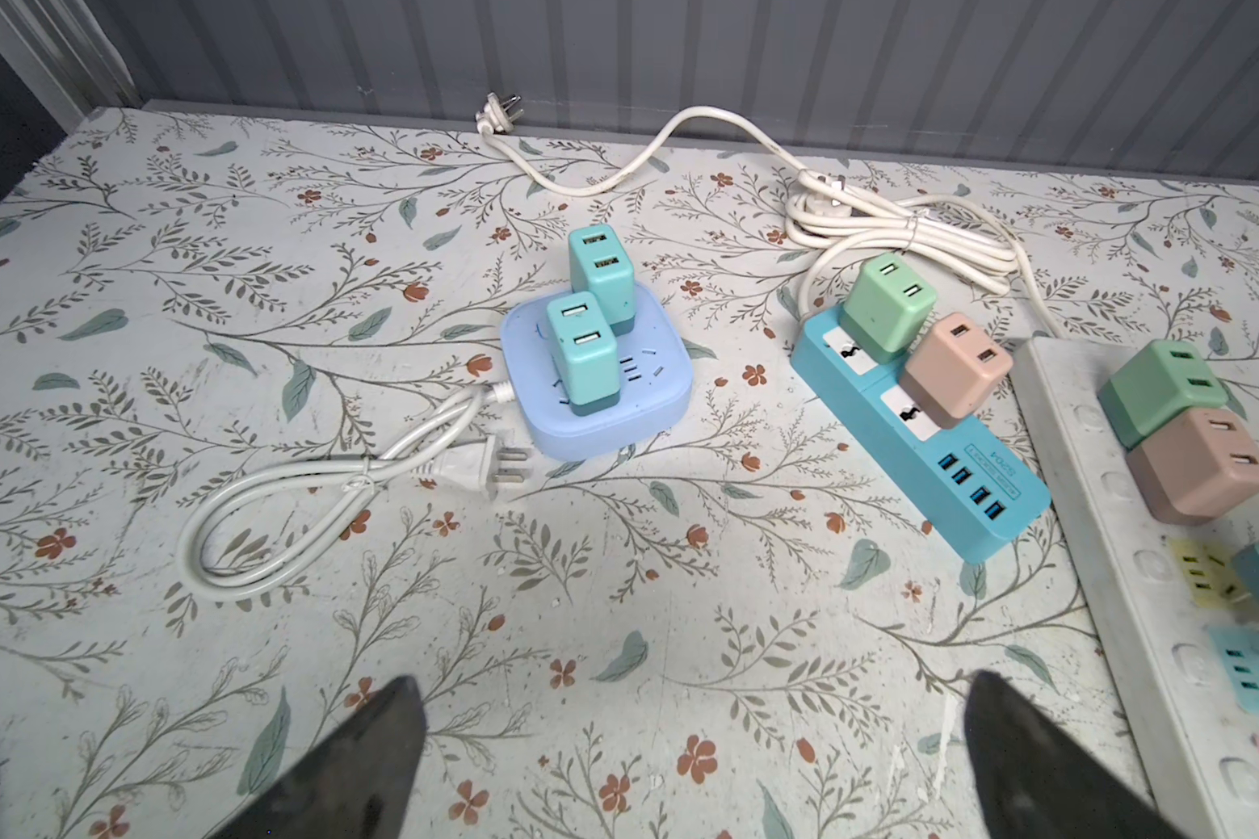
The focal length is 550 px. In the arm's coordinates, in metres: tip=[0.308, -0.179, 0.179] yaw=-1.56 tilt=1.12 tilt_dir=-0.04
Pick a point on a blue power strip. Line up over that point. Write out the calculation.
Blue power strip: at (953, 470)
Going straight down, the gripper lands at: (646, 787)
Error right in the picture ~ 0.156 m
Error up in the picture ~ 0.129 m
Picture right, in the arm's axes = (cos(yaw), sin(yaw)) = (cos(-1.56), sin(-1.56)) = (0.011, -1.000)
Picture up, in the arm's axes = (-sin(yaw), cos(yaw)) = (1.000, 0.011)
Move = error right * picture right + error up * picture up = 0.156 * (0.011, -1.000) + 0.129 * (1.000, 0.011) = (0.131, -0.155) m
Goal = tip + move = (0.308, -0.179) + (0.131, -0.155) = (0.439, -0.334) m
Length of the move = sqrt(0.131**2 + (-0.155)**2) = 0.203 m
Lined up before the move (within 0.02 m)? 0.203 >= 0.02, so no
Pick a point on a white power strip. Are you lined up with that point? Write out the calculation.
White power strip: at (1185, 631)
Going straight down, the gripper lands at: (646, 787)
Error right in the picture ~ 0.249 m
Error up in the picture ~ 0.054 m
Picture right, in the arm's axes = (cos(yaw), sin(yaw)) = (cos(-1.56), sin(-1.56)) = (0.011, -1.000)
Picture up, in the arm's axes = (-sin(yaw), cos(yaw)) = (1.000, 0.011)
Move = error right * picture right + error up * picture up = 0.249 * (0.011, -1.000) + 0.054 * (1.000, 0.011) = (0.057, -0.248) m
Goal = tip + move = (0.308, -0.179) + (0.057, -0.248) = (0.365, -0.427) m
Length of the move = sqrt(0.057**2 + (-0.248)**2) = 0.254 m
Lined up (within 0.02 m)? 0.254 >= 0.02, so no
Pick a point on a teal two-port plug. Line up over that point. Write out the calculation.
Teal two-port plug: at (581, 339)
Going straight down, the gripper lands at: (646, 787)
Error right in the picture ~ -0.041 m
Error up in the picture ~ 0.160 m
Picture right, in the arm's axes = (cos(yaw), sin(yaw)) = (cos(-1.56), sin(-1.56)) = (0.011, -1.000)
Picture up, in the arm's axes = (-sin(yaw), cos(yaw)) = (1.000, 0.011)
Move = error right * picture right + error up * picture up = -0.041 * (0.011, -1.000) + 0.160 * (1.000, 0.011) = (0.160, 0.043) m
Goal = tip + move = (0.308, -0.179) + (0.160, 0.043) = (0.468, -0.136) m
Length of the move = sqrt(0.160**2 + 0.043**2) = 0.166 m
Lined up before the move (within 0.02 m)? 0.166 >= 0.02, so no
